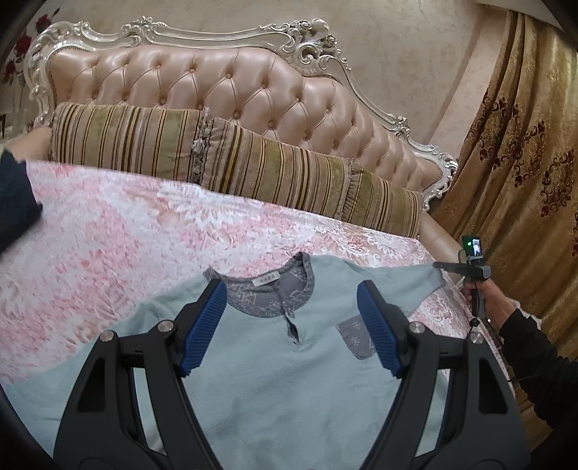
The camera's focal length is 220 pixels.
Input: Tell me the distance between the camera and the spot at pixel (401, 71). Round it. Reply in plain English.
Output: Looking through the camera, the spot at pixel (401, 71) is about 37 in away.
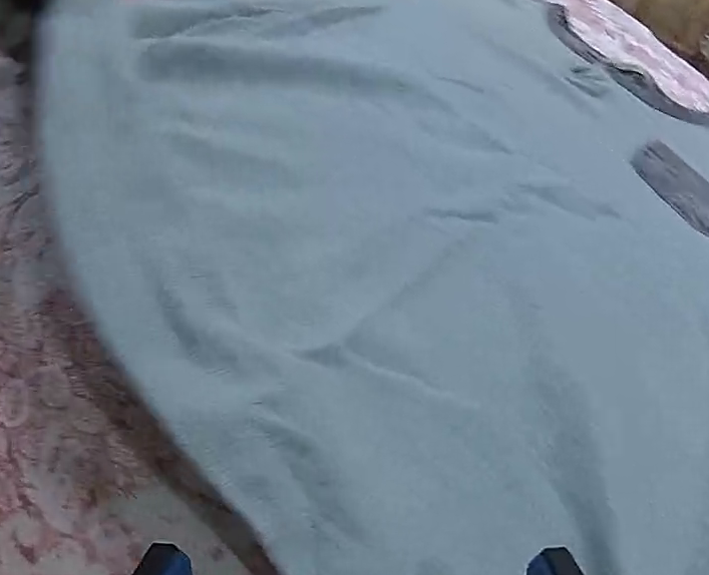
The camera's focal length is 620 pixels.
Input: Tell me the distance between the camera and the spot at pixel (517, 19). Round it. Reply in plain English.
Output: Looking through the camera, the spot at pixel (517, 19) is about 16 in away.
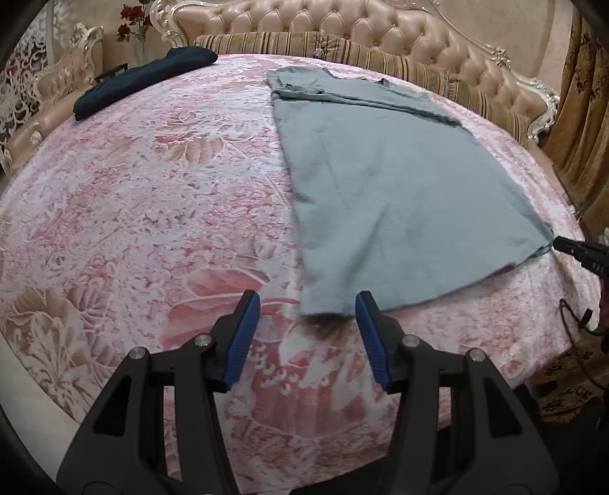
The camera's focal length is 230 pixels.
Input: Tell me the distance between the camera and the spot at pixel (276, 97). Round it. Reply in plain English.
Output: Looking through the camera, the spot at pixel (276, 97) is about 11 in away.
